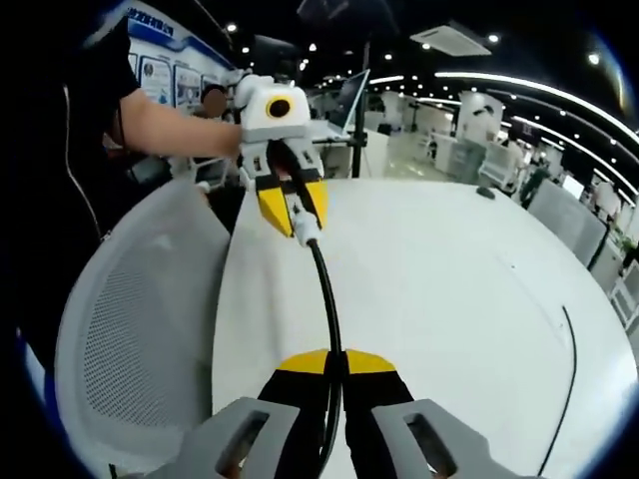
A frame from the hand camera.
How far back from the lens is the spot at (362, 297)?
The spot at (362, 297) is at a depth of 298 millimeters.
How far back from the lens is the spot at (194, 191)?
The spot at (194, 191) is at a depth of 330 millimeters.
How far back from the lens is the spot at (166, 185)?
The spot at (166, 185) is at a depth of 260 millimeters.
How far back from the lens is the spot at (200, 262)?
The spot at (200, 262) is at a depth of 294 millimeters.
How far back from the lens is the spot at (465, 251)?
The spot at (465, 251) is at a depth of 394 millimeters.
